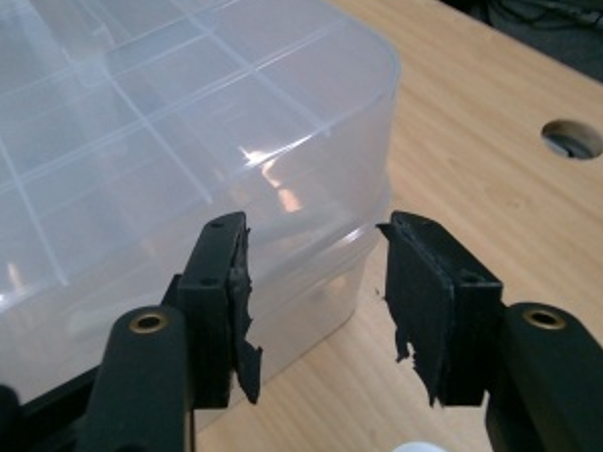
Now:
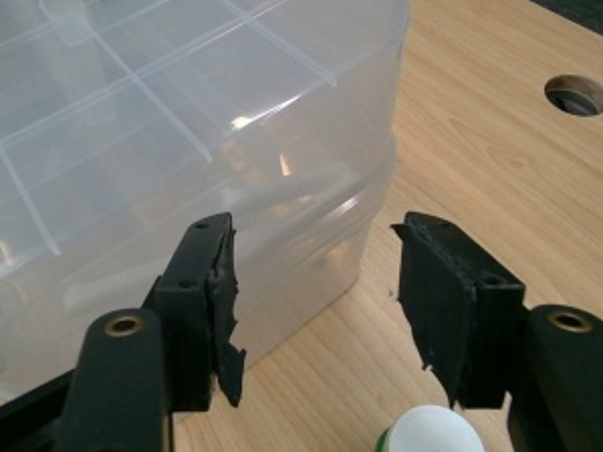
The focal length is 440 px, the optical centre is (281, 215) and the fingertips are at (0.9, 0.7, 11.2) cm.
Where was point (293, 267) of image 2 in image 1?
[291, 298]
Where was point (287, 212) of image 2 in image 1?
[286, 247]
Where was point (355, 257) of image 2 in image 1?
[352, 291]
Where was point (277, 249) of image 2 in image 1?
[277, 280]
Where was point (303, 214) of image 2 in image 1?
[302, 249]
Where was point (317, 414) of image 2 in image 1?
[310, 448]
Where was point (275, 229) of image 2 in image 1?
[275, 262]
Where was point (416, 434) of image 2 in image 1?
out of view
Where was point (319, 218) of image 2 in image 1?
[317, 253]
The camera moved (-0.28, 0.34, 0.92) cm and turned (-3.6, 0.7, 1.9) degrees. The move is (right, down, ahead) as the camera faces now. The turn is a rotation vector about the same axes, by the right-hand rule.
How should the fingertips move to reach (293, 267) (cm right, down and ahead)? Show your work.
Same point in image 1: (291, 298)
Lens distortion: small
Without the rotation = (291, 298) rotated by (3.6, -0.7, -1.9) degrees = (288, 269)
Shift in x = 288 − 293 = -5 px, too small to triangulate
Estimated depth ≈ 18.3 cm
Right of the camera = (x − centre x) × depth ÷ focal length = (293 − 281) × 18.3 ÷ 440 = 0.5 cm
Down from the camera = (y − centre y) × depth ÷ focal length = (267 − 215) × 18.3 ÷ 440 = 2.2 cm
From the fingertips = (right, down, depth) − fingertips = (0.5, 2.2, 18.3) − (0.9, 0.7, 11.2) = (-0.4, 1.5, 7.1) cm
Between the fingers? no
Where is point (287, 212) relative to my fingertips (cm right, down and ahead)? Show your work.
Same point in image 1: (286, 247)
Lens distortion: small
Without the rotation = (286, 247) rotated by (3.6, -0.7, -1.9) degrees = (281, 219)
Shift in y = 219 − 212 = 7 px, too small to triangulate
Estimated depth ≈ 17.6 cm
Right of the camera = (x − centre x) × depth ÷ focal length = (287 − 281) × 17.6 ÷ 440 = 0.2 cm
Down from the camera = (y − centre y) × depth ÷ focal length = (212 − 215) × 17.6 ÷ 440 = -0.1 cm
From the fingertips = (right, down, depth) − fingertips = (0.2, -0.1, 17.6) − (0.9, 0.7, 11.2) = (-0.7, -0.8, 6.4) cm
Between the fingers? no
